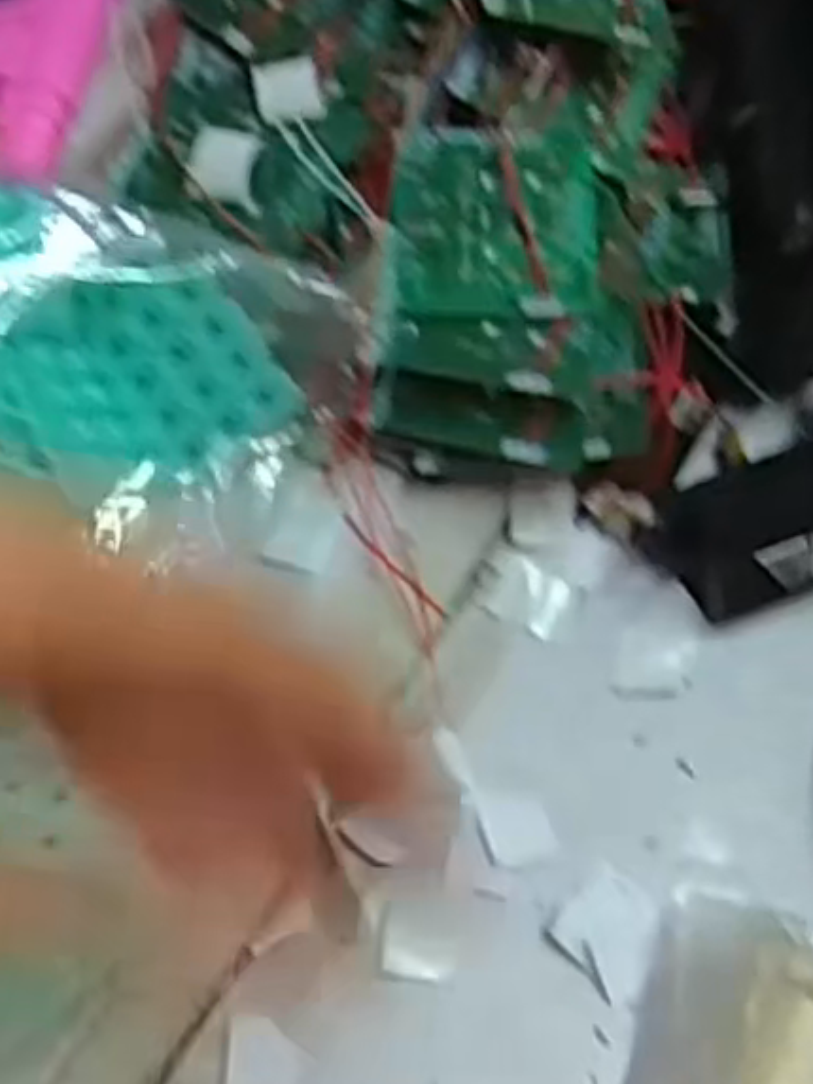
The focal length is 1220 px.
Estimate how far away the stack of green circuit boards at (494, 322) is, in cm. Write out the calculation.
Opposite edges: (554, 128), (554, 475)
Actual size ≈ 11.7 cm
Size in pixels = 475 - 128 = 347 px
Distance from the camera = focal length × actual size / size in pixels = 1220 × 11.7 / 347 = 41.1 cm
